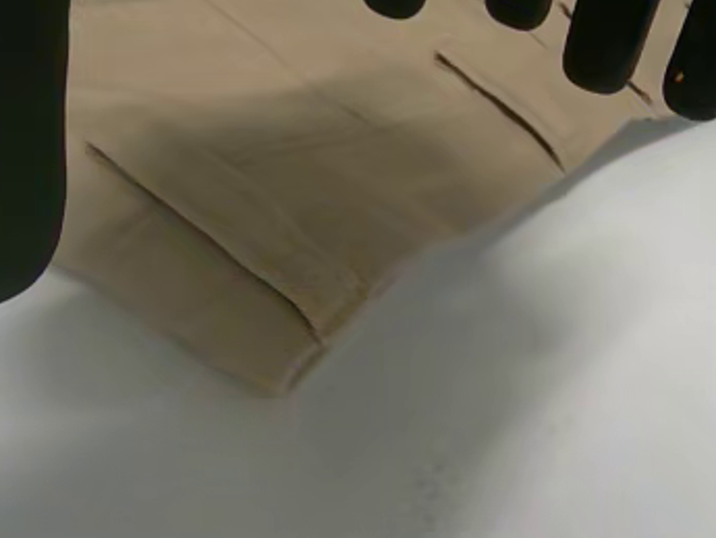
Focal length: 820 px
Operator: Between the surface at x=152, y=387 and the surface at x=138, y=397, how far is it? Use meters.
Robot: They're about 0.004 m apart.
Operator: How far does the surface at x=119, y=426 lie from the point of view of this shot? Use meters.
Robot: Maybe 0.139 m.
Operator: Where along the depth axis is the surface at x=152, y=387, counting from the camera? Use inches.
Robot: I'd say 5.8 in.
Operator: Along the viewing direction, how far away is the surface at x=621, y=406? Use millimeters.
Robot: Roughly 189 mm.
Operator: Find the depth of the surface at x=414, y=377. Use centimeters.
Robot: I'd estimate 17.1 cm.
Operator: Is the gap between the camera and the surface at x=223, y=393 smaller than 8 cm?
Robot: No
